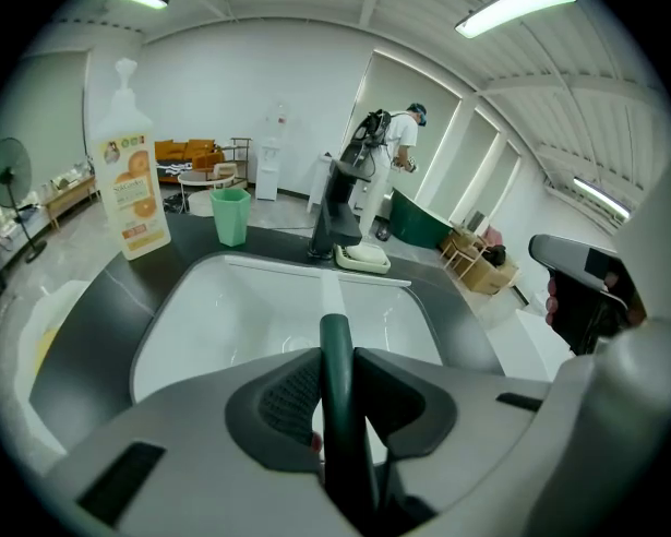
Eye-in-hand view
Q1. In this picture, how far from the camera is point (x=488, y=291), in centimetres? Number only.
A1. 226.4

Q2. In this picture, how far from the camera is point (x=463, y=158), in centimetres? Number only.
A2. 228.6

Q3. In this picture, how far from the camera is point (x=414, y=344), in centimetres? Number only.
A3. 26.7

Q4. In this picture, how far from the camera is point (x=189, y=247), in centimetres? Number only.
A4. 25.4

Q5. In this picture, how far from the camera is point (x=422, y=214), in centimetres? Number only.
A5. 229.5

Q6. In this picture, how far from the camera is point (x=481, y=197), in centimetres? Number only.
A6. 277.5

